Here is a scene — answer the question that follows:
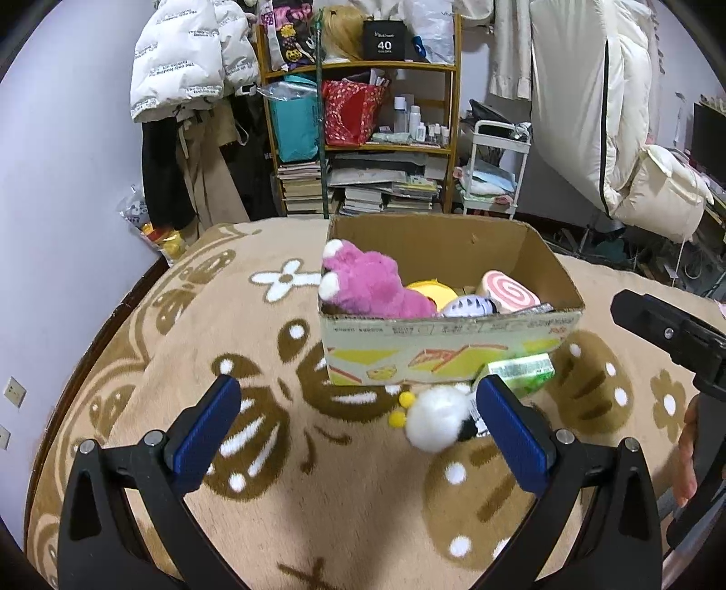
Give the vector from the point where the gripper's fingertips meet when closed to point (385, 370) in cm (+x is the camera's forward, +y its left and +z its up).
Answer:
(11.8, -2.5, -3.3)

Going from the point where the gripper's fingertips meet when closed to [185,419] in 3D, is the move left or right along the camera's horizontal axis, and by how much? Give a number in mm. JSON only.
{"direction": "left", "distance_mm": 55}

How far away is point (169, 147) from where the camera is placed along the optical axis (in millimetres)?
718

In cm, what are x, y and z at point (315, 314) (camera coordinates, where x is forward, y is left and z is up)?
(33.9, 5.3, -2.3)

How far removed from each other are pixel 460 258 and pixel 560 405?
0.218 meters

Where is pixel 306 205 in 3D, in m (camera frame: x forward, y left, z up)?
(1.077, 0.212, 0.364)

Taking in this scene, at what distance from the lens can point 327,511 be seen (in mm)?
188

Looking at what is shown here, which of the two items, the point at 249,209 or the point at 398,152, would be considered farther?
the point at 249,209

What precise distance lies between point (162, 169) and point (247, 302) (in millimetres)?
816

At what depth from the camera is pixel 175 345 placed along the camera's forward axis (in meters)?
0.303

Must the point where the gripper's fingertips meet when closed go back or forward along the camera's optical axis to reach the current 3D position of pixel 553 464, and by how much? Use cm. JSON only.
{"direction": "back", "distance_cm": 7.7}

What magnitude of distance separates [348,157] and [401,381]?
97.9cm

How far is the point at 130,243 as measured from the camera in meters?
0.878

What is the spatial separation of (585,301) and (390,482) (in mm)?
401

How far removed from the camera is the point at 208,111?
75.5 cm

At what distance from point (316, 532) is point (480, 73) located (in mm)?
1424

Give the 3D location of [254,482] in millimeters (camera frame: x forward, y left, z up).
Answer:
(204, 97, -172)

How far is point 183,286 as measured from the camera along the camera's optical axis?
16.14 inches

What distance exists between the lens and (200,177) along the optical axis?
2.926ft

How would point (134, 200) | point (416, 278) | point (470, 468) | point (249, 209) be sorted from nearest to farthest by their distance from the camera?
point (470, 468), point (416, 278), point (134, 200), point (249, 209)

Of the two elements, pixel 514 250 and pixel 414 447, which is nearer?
pixel 414 447

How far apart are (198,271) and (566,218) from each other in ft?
5.374

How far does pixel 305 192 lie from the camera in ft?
3.379

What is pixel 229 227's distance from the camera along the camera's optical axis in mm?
561

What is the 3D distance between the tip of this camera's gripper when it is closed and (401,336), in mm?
85

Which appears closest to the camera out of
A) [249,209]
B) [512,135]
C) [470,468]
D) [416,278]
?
[470,468]

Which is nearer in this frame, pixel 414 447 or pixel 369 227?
pixel 414 447
